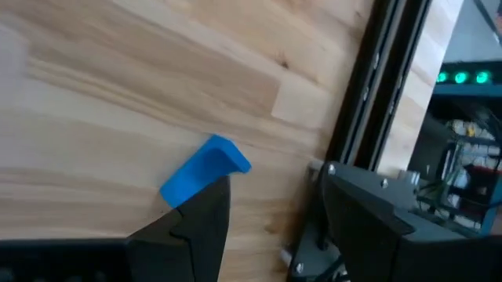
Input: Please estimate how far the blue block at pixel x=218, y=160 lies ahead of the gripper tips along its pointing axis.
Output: 9.3 cm
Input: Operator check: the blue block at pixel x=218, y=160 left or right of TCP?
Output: Left
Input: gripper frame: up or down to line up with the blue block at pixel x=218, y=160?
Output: Down
